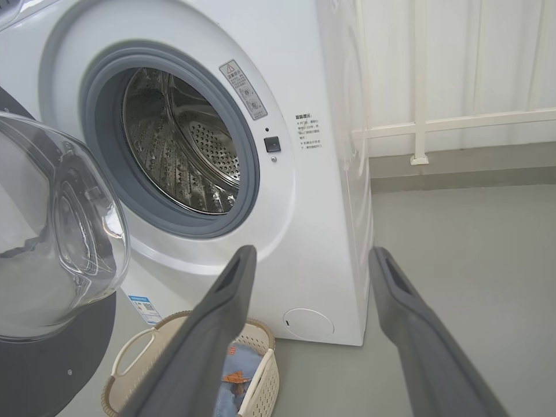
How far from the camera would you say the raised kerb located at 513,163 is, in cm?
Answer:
94.3 centimeters
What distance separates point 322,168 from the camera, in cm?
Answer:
38.1 centimeters
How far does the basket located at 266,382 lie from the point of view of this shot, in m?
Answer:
0.453 meters
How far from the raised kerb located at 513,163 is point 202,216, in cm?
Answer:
107.6 centimeters
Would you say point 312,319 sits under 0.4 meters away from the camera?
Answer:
No
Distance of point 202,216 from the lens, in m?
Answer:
0.582 meters
